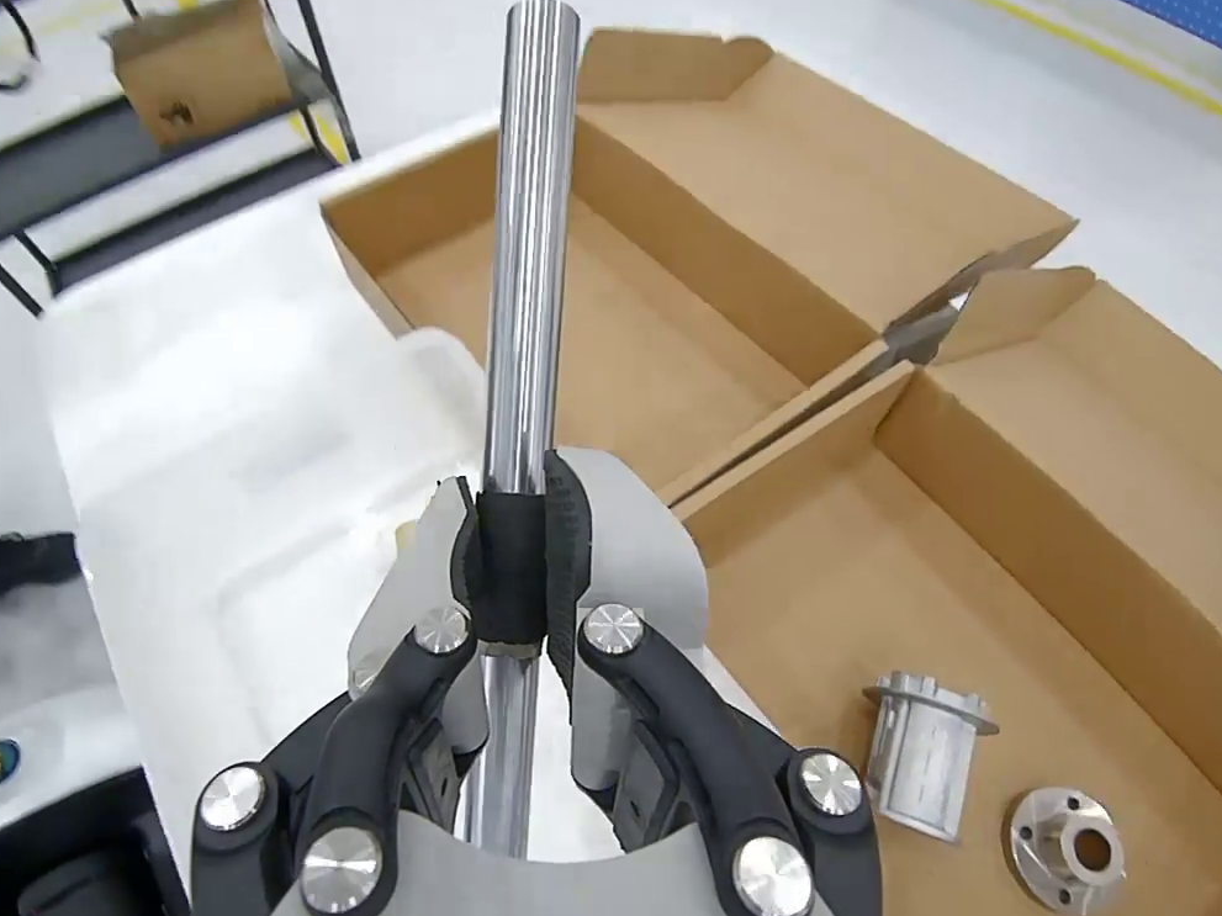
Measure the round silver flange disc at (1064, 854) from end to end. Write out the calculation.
True size: about 5.6 cm
Edge pixels: (1043, 788), (1085, 915)
Size in the image = sqrt((1085 - 1043)^2 + (915 - 788)^2) = 134 px
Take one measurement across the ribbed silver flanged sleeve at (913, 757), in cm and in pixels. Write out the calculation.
True size: about 6.3 cm
Edge pixels: (889, 819), (941, 687)
Size in the image = sqrt((941 - 889)^2 + (819 - 687)^2) = 142 px
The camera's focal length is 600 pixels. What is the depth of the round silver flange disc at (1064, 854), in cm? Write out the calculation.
Distance from the camera = focal length * true size / size in the image = 600 * 5.6 / 134 = 25.1 cm
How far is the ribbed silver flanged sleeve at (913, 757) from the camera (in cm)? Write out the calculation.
Distance from the camera = focal length * true size / size in the image = 600 * 6.3 / 142 = 26.6 cm
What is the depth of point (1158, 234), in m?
1.48
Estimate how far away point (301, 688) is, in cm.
31.9
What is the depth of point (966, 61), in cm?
194.2
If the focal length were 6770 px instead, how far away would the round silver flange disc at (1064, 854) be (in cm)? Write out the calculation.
Distance from the camera = focal length * true size / size in the image = 6770 * 5.6 / 134 = 282.9 cm
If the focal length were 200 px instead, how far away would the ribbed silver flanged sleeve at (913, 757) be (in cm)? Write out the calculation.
Distance from the camera = focal length * true size / size in the image = 200 * 6.3 / 142 = 8.9 cm
